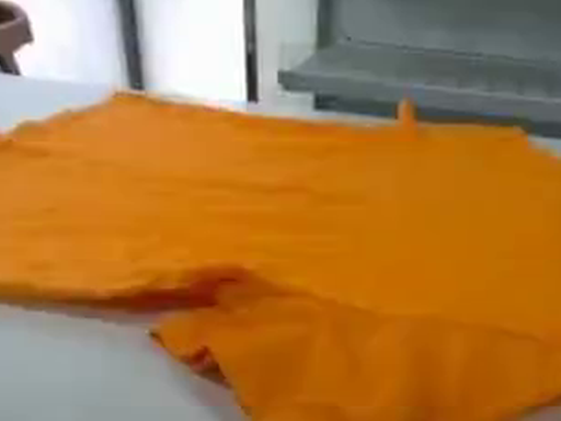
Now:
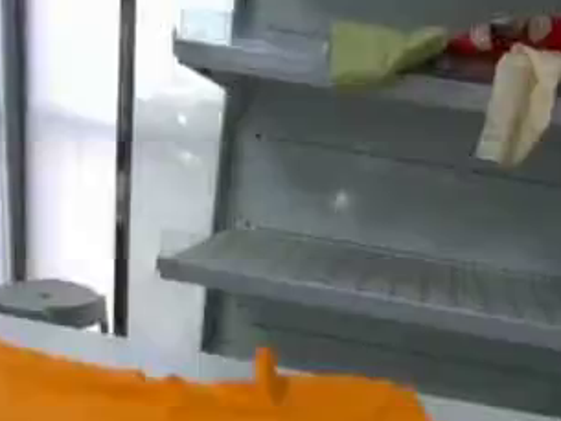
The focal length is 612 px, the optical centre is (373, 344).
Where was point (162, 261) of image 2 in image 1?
[282, 75]
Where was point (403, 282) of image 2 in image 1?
[500, 81]
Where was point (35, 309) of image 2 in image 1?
hidden
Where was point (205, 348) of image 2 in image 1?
hidden
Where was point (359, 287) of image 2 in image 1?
[460, 87]
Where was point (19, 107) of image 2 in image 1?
out of view
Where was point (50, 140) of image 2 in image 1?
out of view
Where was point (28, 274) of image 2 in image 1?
hidden
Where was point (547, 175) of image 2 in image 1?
out of view
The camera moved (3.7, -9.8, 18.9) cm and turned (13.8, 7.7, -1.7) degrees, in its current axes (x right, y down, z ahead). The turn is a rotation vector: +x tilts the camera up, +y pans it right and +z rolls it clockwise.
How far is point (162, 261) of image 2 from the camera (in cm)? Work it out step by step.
Same point in image 1: (282, 75)
Lens distortion: small
With the camera's turn undone = (282, 75) rotated by (-13.8, -7.7, 1.7) degrees = (211, 229)
Parallax in x = 211 - 162 = 49 px
Pixels from centre = 211 - 373 = -162 px
Depth = (focal length · move right - pixels from centre · move ahead) / parallax = (612 · 3.7 - (-162) · 18.9) / 49 = (2264.4 - (-3061.8)) / 49 = 5326.2 / 49 = 108.7 cm
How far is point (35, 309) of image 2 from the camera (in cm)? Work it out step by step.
Same point in image 1: hidden, so can't triangulate
Depth by eye ≈ 144.0 cm
